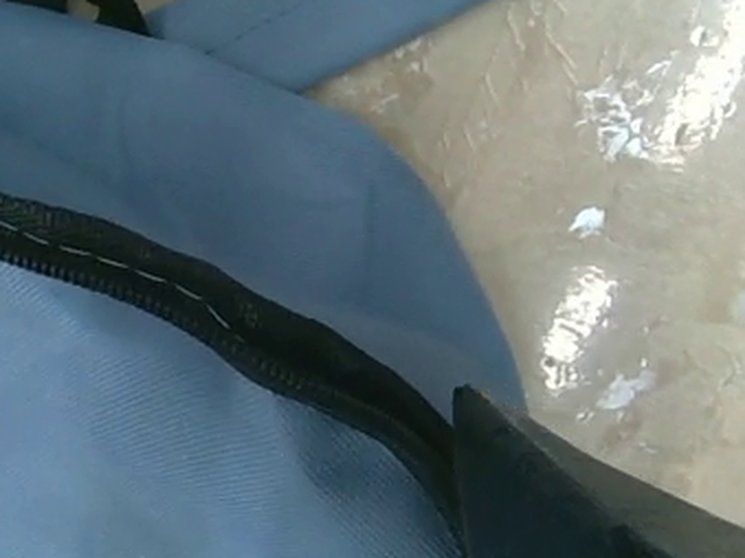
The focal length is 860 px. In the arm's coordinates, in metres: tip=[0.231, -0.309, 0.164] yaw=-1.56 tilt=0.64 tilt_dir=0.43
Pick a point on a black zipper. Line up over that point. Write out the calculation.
Black zipper: at (280, 348)
Spot straight below the gripper: (330, 259)
Gap right in the image ≈ 0.011 m, after correcting for the viewing angle (in raw pixels, the point is left of the landing spot)
Gap up in the image ≈ 0.011 m, after correcting for the viewing angle (in raw pixels, the point is below the landing spot)
Image right, in the arm's axes = (cos(yaw), sin(yaw)) = (cos(-1.56), sin(-1.56)) = (0.011, -1.000)
Image up, in the arm's axes = (-sin(yaw), cos(yaw)) = (1.000, 0.011)
Move = gap right * image right + gap up * image up = 0.011 * (0.011, -1.000) + 0.011 * (1.000, 0.011) = (0.011, -0.011) m
Target = tip + move = (0.231, -0.309) + (0.011, -0.011) = (0.242, -0.320) m
Distance to move = sqrt(0.011^2 + (-0.011)^2) = 0.016 m
Lined up before the move (within 0.02 m)? 0.016 < 0.02, so yes
